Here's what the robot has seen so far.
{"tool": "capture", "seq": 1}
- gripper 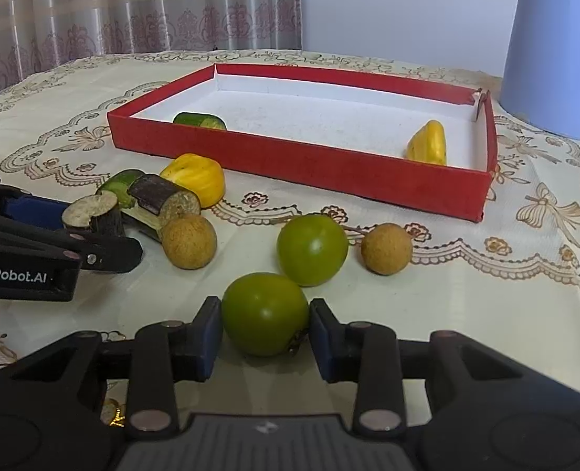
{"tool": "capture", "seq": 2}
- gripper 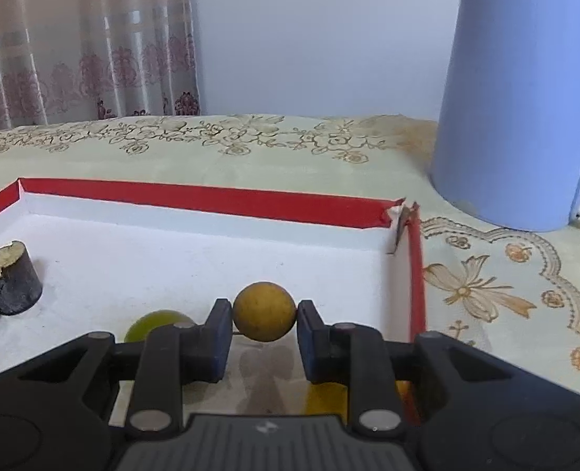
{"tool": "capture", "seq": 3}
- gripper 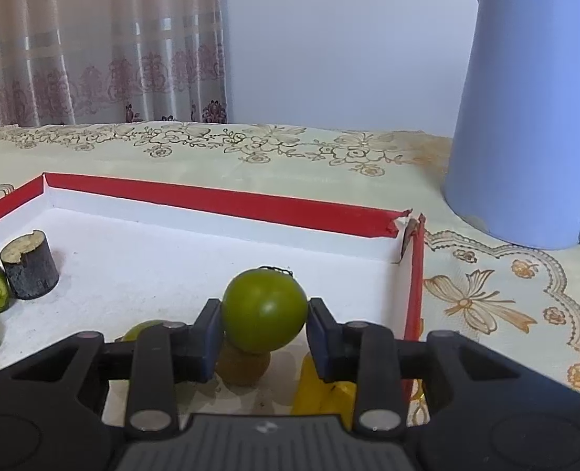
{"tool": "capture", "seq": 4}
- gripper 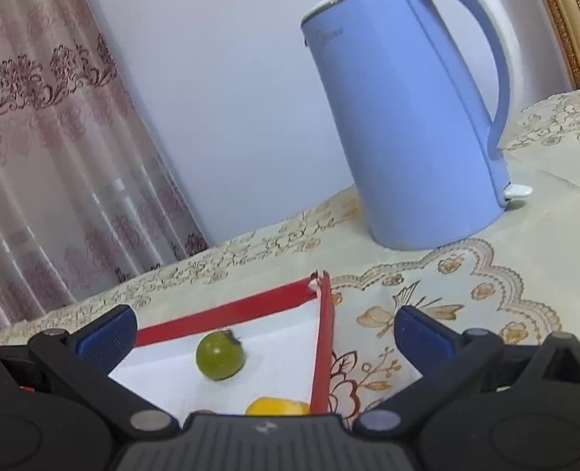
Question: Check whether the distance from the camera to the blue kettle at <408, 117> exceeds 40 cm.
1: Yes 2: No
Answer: 2

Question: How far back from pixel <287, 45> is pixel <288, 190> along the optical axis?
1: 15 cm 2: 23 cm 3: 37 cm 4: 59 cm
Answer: 2

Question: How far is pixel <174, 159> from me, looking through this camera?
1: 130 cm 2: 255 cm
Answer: 1

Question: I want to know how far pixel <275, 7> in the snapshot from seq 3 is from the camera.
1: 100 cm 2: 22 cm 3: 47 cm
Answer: 1

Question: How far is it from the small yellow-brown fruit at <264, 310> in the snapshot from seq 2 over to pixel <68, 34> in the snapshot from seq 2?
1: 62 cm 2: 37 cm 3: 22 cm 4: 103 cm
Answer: 4

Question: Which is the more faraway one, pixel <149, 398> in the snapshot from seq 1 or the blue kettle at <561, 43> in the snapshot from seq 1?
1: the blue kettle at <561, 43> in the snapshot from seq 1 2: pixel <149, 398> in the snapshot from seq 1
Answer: 1

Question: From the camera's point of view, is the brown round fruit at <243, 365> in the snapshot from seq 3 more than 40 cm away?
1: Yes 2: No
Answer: 2

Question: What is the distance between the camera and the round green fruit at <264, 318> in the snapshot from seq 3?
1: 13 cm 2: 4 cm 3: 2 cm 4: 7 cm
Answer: 1

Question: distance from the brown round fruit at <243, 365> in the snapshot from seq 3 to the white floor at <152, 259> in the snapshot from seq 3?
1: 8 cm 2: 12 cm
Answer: 2

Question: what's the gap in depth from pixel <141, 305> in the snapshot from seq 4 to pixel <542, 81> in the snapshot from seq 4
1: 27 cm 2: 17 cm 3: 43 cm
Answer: 2

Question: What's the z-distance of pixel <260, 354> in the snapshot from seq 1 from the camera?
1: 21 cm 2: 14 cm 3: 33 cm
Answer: 2

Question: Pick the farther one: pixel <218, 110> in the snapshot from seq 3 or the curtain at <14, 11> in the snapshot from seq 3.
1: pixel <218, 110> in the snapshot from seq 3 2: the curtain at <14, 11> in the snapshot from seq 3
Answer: 1

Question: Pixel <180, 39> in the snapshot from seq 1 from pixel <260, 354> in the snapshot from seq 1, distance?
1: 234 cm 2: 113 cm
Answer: 2

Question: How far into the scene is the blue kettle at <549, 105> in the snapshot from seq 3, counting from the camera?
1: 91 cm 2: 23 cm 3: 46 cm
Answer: 2

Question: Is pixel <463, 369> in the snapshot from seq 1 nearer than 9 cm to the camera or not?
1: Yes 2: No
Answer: 1

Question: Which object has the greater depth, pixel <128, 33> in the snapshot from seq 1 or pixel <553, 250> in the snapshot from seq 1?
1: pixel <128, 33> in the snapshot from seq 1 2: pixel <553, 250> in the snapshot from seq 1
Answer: 1

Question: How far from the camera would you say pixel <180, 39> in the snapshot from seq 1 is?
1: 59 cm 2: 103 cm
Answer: 2

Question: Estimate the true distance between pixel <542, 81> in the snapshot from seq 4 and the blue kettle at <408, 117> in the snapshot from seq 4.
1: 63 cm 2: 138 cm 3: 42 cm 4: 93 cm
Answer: 1

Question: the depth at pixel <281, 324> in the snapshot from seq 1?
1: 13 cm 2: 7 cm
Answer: 1

